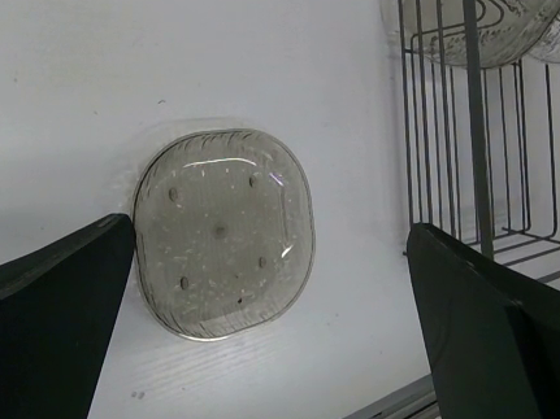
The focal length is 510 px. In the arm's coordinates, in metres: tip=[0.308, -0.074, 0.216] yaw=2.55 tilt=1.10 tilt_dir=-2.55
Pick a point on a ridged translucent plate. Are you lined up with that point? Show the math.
Ridged translucent plate: at (224, 222)
Going straight down, the gripper lands at: (79, 220)
Gap right in the image ≈ 0.102 m
Gap up in the image ≈ 0.000 m
Image right, in the arm's axes = (cos(yaw), sin(yaw)) = (cos(2.55), sin(2.55)) = (-0.830, 0.558)
Image up, in the arm's axes = (-sin(yaw), cos(yaw)) = (-0.558, -0.830)
Move = gap right × image right + gap up × image up = 0.102 × (-0.830, 0.558) + 0.000 × (-0.558, -0.830) = (-0.085, 0.057) m
Target = tip + move = (0.308, -0.074) + (-0.085, 0.057) = (0.223, -0.017) m
Length of the move = √((-0.085)² + 0.057²) = 0.102 m
Lined up (within 0.02 m)? 0.102 ≥ 0.02, so no
